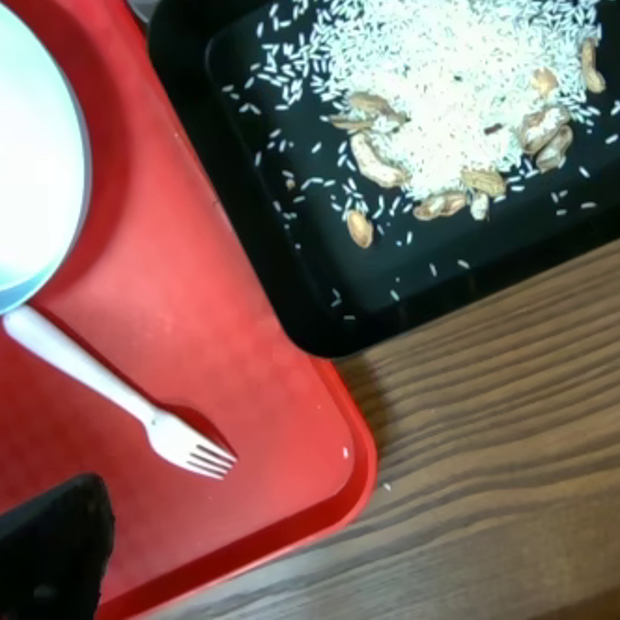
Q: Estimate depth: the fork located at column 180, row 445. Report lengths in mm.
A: 347 mm
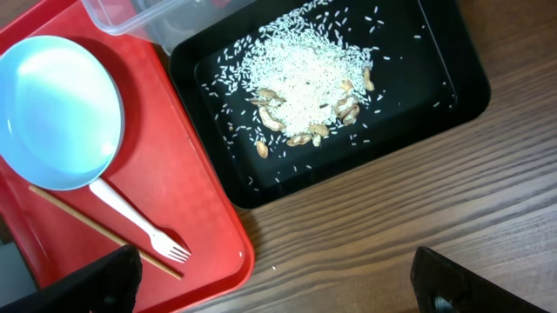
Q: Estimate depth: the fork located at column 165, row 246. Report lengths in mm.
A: 353 mm
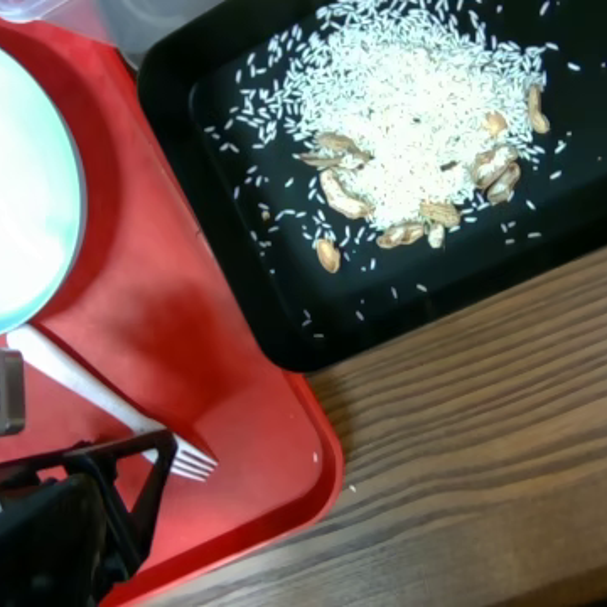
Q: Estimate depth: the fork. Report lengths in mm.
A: 351 mm
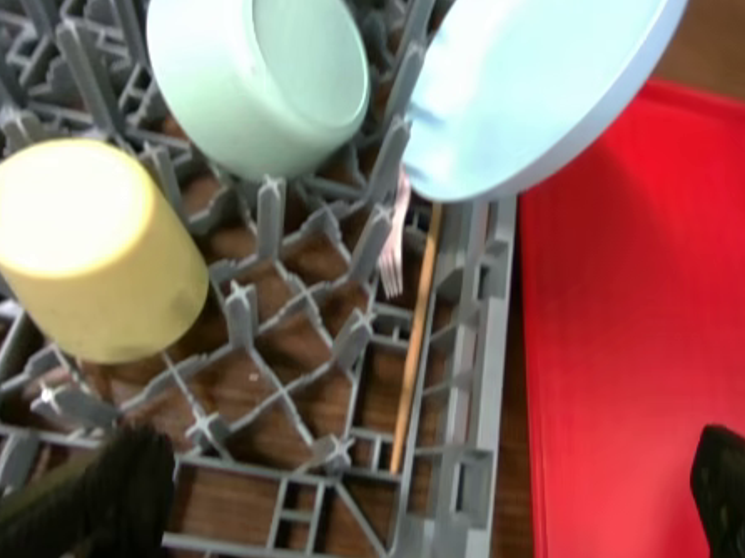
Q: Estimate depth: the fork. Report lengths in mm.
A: 313 mm
